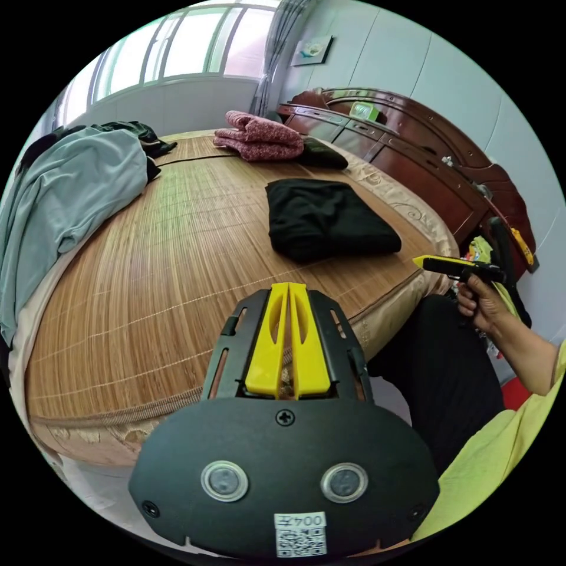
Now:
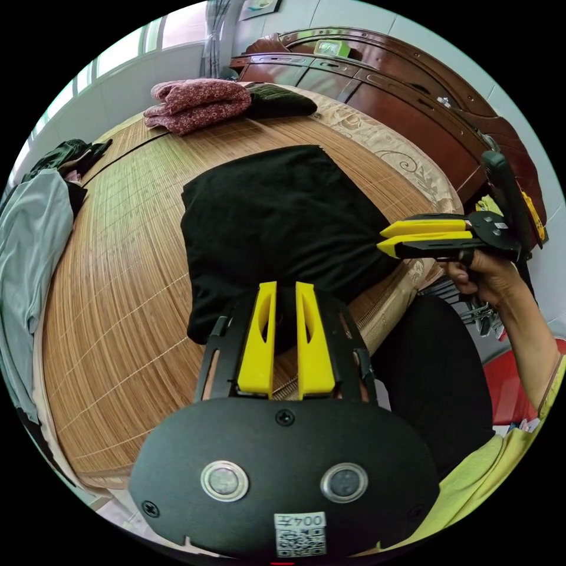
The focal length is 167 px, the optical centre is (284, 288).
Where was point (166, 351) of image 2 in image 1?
[247, 285]
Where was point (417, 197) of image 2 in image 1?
[419, 237]
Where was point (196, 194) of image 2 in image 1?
[279, 199]
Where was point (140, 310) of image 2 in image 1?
[226, 255]
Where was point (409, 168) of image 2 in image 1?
[415, 217]
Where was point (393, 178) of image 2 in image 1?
[402, 222]
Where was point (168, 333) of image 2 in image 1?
[251, 273]
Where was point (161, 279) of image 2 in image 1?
[247, 241]
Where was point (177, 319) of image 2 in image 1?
[261, 266]
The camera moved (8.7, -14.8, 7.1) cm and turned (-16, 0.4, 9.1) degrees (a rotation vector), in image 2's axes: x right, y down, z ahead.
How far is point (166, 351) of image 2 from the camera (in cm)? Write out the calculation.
Match in image 1: (247, 285)
Lens distortion: too large to triangulate
Estimated depth ~ 17.5 cm
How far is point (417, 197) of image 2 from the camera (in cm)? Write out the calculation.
Match in image 1: (419, 237)
Lens distortion: too large to triangulate
Estimated depth ~ 37.7 cm
